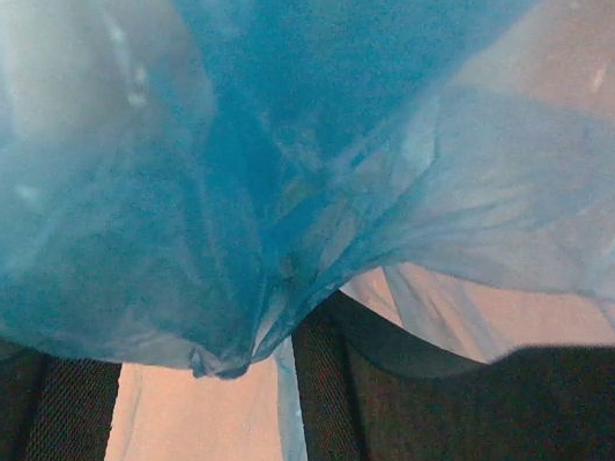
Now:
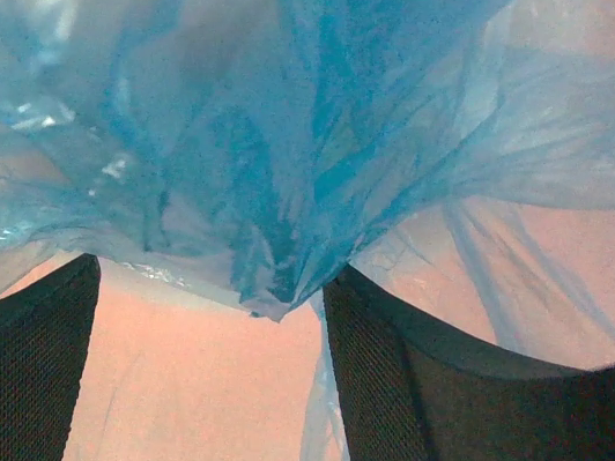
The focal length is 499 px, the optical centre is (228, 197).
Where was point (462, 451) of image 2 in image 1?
on the gripper
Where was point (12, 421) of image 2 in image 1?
on the gripper
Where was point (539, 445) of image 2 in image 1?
on the gripper
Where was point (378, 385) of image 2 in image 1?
on the gripper
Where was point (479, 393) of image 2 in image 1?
on the gripper
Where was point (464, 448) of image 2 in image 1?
on the gripper
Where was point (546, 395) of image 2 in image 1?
on the gripper
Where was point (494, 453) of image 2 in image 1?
on the gripper
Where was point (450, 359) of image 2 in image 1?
on the gripper
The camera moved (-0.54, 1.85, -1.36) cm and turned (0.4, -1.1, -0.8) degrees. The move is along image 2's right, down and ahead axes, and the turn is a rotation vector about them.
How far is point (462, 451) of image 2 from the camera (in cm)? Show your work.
In image 1: it moves with the camera, so can't triangulate
Estimated depth ≈ 6.0 cm
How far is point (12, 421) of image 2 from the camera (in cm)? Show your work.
In image 1: it moves with the camera, so can't triangulate
Estimated depth ≈ 8.8 cm
